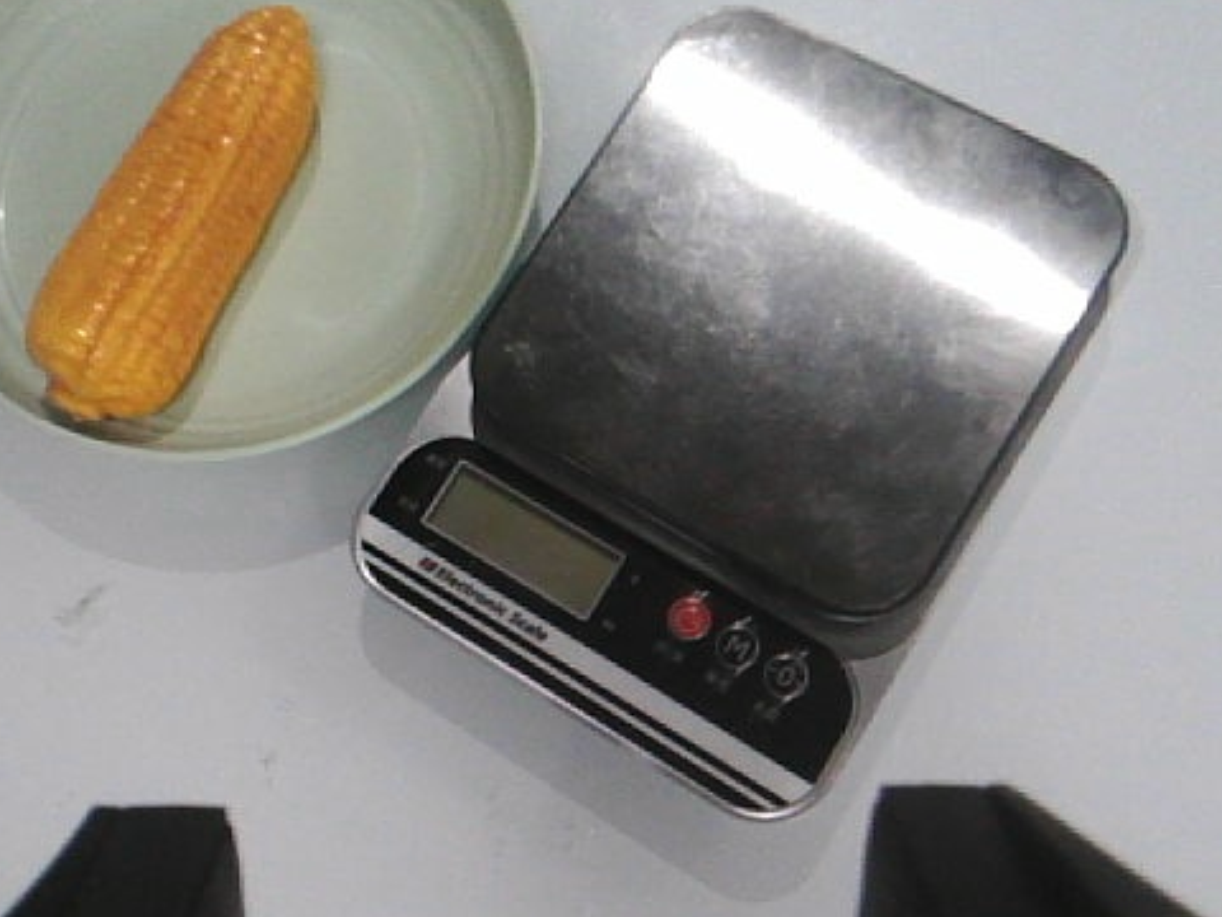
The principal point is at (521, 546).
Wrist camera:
Prompt: where is the corn relative to the camera? answer as x, y, z in centimetres, using x forward, y right, z down.
Response: (35.1, -10.7, -7.2)

